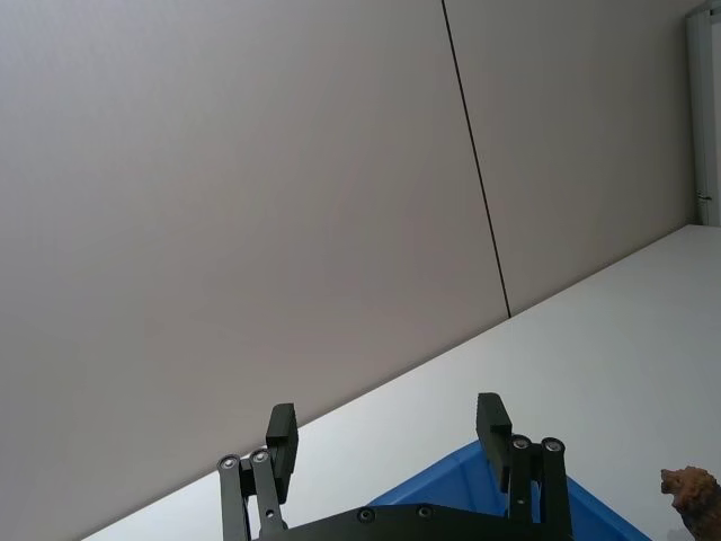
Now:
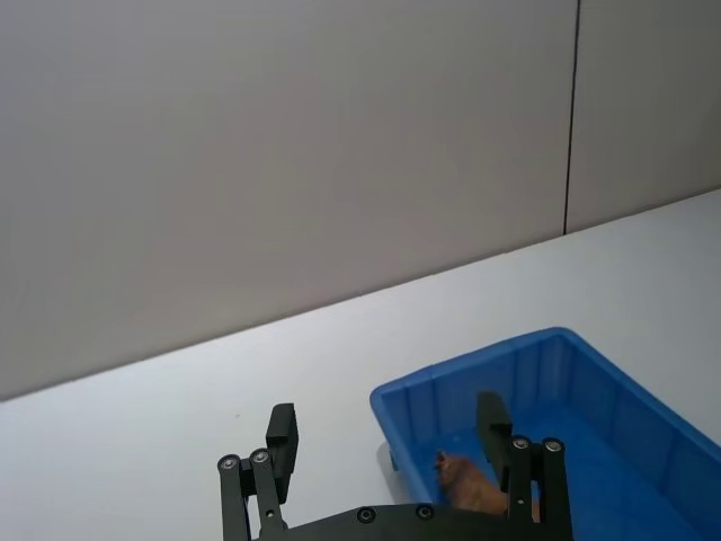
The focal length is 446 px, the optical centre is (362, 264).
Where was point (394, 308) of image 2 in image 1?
[353, 424]
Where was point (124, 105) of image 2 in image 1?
[56, 279]
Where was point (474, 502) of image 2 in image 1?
out of view
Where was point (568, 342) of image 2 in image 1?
hidden
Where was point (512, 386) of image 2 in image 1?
[464, 499]
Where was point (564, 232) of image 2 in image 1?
[510, 315]
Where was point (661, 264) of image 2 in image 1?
[600, 333]
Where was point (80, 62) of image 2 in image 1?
[10, 249]
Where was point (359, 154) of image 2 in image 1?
[293, 282]
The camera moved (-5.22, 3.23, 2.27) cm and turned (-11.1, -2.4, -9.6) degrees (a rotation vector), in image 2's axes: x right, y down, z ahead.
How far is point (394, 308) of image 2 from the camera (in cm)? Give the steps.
In image 1: (353, 424)
Lens distortion: small
With the camera's turn undone = (353, 424) rotated by (11.1, 2.4, 9.6) degrees = (353, 330)
Parallax in x = 353 - 394 = -41 px
Pixels from centre = 353 - 362 = -9 px
Depth = (focal length * move right - pixels from centre * move ahead) / parallax = (446 * (-5.22) - (-9) * 2.27) / (-41) = (-2328.12 - (-20.43)) / (-41) = -2307.69 / (-41) = 56.3 cm
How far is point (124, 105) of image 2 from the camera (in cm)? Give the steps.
In image 1: (56, 279)
Lens distortion: small
With the camera's turn undone = (56, 279) rotated by (11.1, 2.4, 9.6) degrees = (85, 143)
Parallax in x = 85 - 124 = -39 px
Pixels from centre = 85 - 362 = -277 px
Depth = (focal length * move right - pixels from centre * move ahead) / parallax = (446 * (-5.22) - (-277) * 2.27) / (-39) = (-2328.12 - (-628.79)) / (-39) = -1699.33 / (-39) = 43.6 cm
